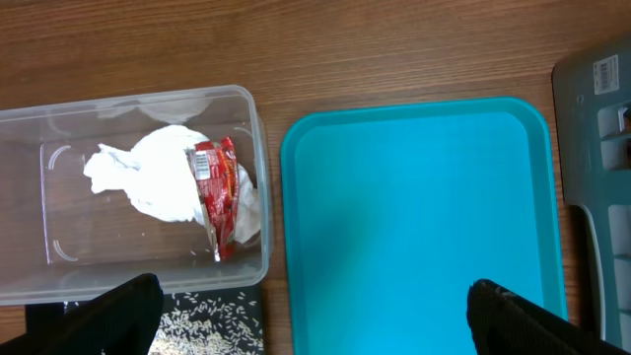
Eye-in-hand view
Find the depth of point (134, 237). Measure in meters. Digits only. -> 0.398
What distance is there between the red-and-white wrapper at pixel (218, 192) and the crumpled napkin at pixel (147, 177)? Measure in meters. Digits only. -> 0.087
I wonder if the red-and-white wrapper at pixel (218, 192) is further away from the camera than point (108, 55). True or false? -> false
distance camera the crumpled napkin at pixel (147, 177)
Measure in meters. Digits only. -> 0.367
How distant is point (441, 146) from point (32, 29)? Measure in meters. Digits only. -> 0.548
